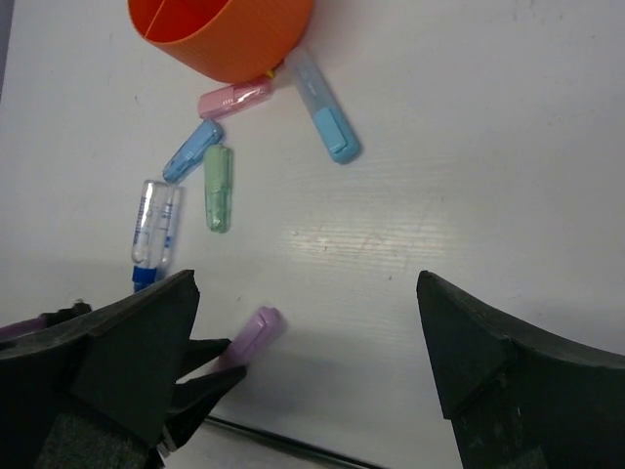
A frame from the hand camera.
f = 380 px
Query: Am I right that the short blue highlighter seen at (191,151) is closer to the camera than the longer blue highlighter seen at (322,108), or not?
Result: nope
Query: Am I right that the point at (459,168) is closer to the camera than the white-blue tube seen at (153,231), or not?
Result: yep
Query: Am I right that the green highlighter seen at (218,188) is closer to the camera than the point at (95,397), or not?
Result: nope
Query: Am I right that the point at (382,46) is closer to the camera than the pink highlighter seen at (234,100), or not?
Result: yep
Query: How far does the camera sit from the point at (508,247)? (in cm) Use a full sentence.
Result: The distance from the camera to the point at (508,247) is 25.2 centimeters.
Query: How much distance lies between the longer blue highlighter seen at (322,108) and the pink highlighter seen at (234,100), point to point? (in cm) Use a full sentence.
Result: The actual distance between the longer blue highlighter seen at (322,108) and the pink highlighter seen at (234,100) is close to 10.3 centimeters.
